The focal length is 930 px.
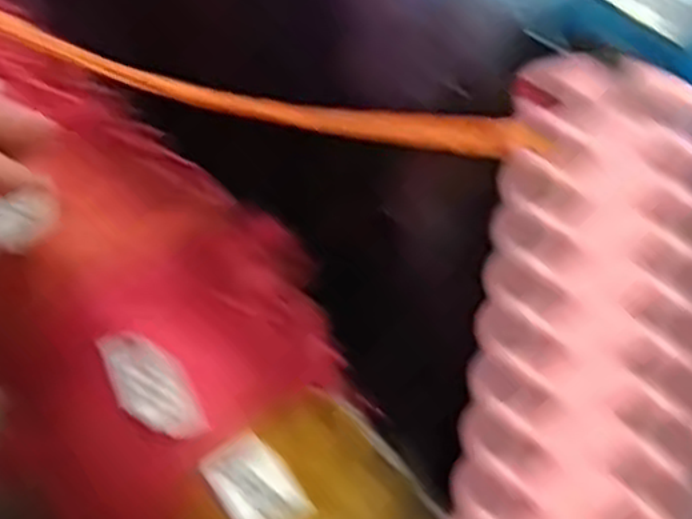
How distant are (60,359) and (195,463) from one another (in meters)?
0.06

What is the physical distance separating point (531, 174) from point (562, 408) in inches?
2.84

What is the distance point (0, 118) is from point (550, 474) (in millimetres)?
193

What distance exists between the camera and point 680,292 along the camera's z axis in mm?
287

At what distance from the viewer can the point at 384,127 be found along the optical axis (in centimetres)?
33.5

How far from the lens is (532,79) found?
302mm

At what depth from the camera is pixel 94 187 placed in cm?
34.7

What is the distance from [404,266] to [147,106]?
6.47 inches

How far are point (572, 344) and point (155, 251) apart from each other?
0.505ft

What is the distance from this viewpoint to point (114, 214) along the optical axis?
13.63 inches

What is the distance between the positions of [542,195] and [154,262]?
14.2 cm

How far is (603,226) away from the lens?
294mm

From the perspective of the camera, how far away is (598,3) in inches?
12.50

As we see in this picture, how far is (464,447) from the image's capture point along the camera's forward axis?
0.29m

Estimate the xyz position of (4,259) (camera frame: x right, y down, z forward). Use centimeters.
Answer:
(-12.1, 0.0, 32.7)

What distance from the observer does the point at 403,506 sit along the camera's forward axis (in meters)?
0.32

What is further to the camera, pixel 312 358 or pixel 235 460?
pixel 312 358

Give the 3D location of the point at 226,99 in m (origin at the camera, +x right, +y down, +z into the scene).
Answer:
(-0.048, -0.064, 0.366)

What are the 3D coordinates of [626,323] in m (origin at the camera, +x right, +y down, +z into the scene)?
(0.085, 0.019, 0.290)
